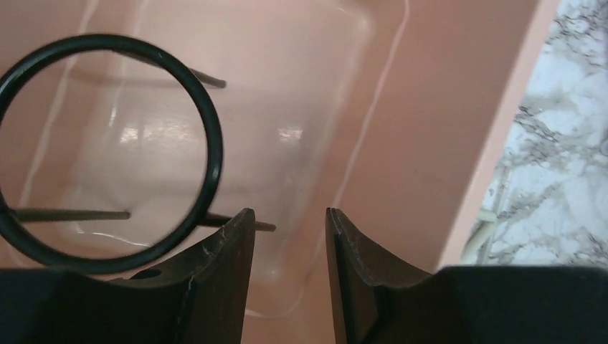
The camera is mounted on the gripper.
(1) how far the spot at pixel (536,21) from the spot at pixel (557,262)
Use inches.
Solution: around 14.0in
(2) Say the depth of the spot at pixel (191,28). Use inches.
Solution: around 8.7in
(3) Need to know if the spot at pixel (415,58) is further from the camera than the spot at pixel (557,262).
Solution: no
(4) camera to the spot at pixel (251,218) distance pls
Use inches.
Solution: around 5.3in
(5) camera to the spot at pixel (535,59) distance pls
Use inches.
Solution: around 5.2in
